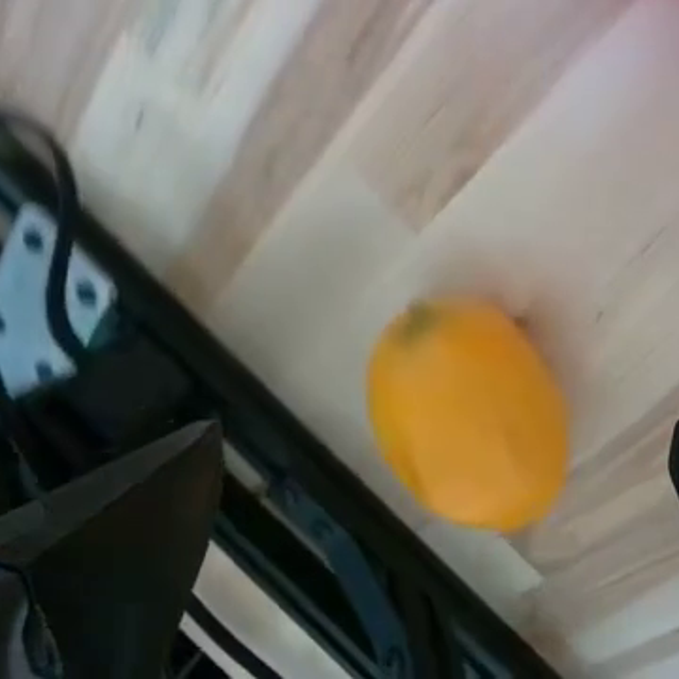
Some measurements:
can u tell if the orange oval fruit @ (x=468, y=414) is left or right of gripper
right
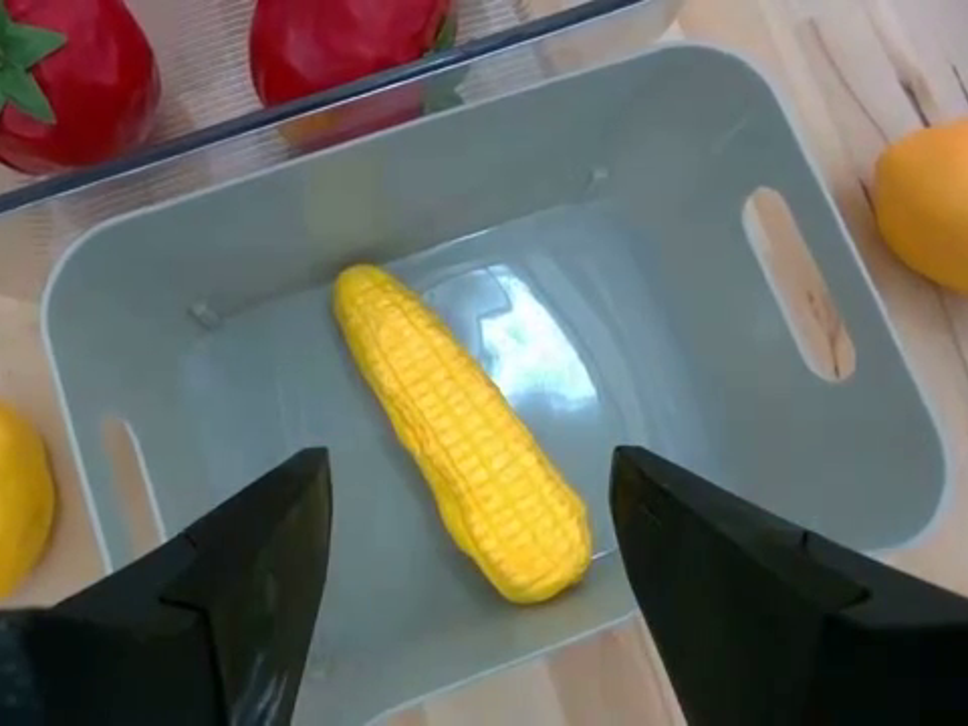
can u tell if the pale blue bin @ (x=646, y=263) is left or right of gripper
right
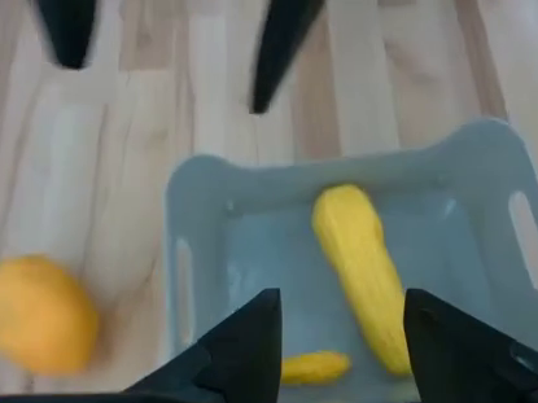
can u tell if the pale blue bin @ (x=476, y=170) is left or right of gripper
right
